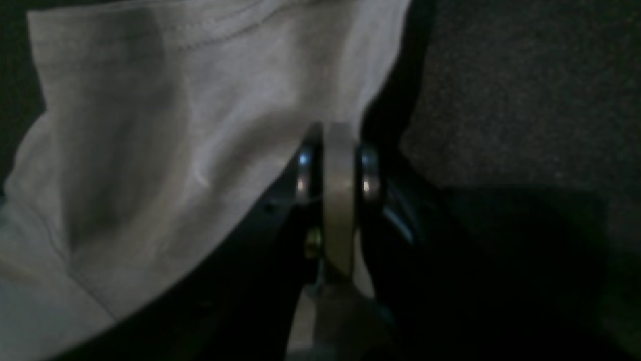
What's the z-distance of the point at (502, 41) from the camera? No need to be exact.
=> Around 4 in.
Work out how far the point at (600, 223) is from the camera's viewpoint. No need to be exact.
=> Around 4 in.
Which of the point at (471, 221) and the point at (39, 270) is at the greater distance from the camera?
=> The point at (39, 270).
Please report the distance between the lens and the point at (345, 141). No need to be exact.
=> Around 4 in.
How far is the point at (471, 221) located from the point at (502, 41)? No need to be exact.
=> Around 2 in.
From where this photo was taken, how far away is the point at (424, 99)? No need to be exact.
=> Around 4 in.
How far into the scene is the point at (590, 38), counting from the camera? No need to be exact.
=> Around 4 in.
